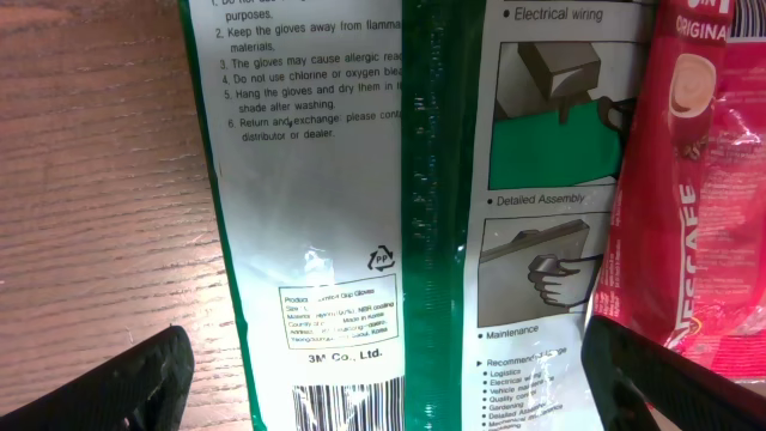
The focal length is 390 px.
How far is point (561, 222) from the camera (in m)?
0.115
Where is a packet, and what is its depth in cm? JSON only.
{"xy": [296, 60], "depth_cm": 9.2}
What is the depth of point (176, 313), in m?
0.143
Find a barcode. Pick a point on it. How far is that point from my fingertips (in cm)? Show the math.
Where the fingertips would meet: pixel (378, 356), depth ≈ 9.5 cm
Barcode: pixel (354, 407), depth ≈ 12.9 cm
Ahead = object depth - fingertip depth = 12.9 - 9.5 = 3.4 cm
Right of the fingertips ≈ -0.8 cm
Down from the fingertips ≈ 3.0 cm
Distance = √(ahead² + right² + down²) = √(3.4² + (-0.8)² + 3.0²) = 4.6 cm
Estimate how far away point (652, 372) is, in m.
0.072
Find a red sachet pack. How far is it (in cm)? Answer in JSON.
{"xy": [682, 283], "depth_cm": 10.4}
